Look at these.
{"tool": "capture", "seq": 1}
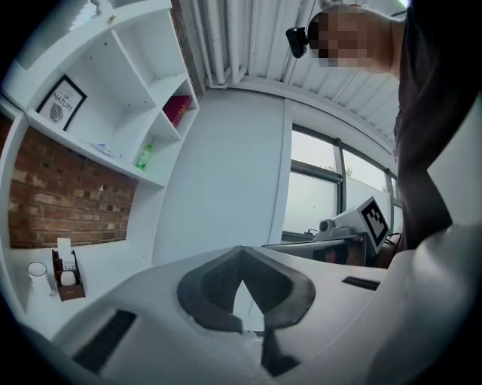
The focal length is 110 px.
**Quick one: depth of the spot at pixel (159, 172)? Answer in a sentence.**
The spot at pixel (159, 172) has a depth from the camera of 617 mm.

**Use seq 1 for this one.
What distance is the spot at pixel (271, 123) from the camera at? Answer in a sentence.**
The distance between the lens and the spot at pixel (271, 123) is 1111 mm.

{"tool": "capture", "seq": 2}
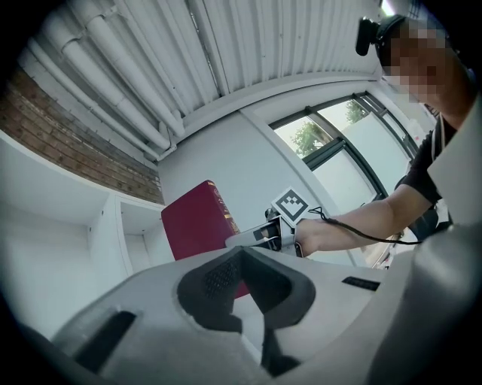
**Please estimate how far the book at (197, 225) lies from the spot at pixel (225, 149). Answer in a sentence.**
From the book at (197, 225) to the spot at pixel (225, 149) it is 834 mm.

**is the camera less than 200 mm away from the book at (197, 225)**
no

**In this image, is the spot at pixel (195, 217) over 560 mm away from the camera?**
no

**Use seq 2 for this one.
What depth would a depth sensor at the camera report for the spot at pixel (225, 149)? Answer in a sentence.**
The spot at pixel (225, 149) sits 953 mm from the camera.

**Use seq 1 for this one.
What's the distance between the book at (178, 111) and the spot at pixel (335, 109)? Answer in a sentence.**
Measured point to point, the book at (178, 111) and the spot at pixel (335, 109) are 1847 mm apart.

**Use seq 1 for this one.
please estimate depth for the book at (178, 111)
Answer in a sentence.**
The distance from the camera to the book at (178, 111) is 559 mm.

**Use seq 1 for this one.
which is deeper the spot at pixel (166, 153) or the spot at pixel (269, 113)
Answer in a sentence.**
Of the spot at pixel (166, 153) and the spot at pixel (269, 113), the more distant from the viewpoint is the spot at pixel (269, 113).

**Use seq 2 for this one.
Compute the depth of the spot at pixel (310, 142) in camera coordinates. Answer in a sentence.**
Looking through the camera, the spot at pixel (310, 142) is about 1231 mm away.

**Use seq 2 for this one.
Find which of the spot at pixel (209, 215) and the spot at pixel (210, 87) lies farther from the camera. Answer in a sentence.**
Out of the spot at pixel (209, 215) and the spot at pixel (210, 87), the one further from the camera is the spot at pixel (210, 87).

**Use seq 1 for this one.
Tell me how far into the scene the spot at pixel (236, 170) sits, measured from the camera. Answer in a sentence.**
In camera coordinates, the spot at pixel (236, 170) has a depth of 981 mm.

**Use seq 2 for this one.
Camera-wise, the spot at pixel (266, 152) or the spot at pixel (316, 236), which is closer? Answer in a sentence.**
In the comparison between the spot at pixel (266, 152) and the spot at pixel (316, 236), the closer to the camera is the spot at pixel (316, 236).

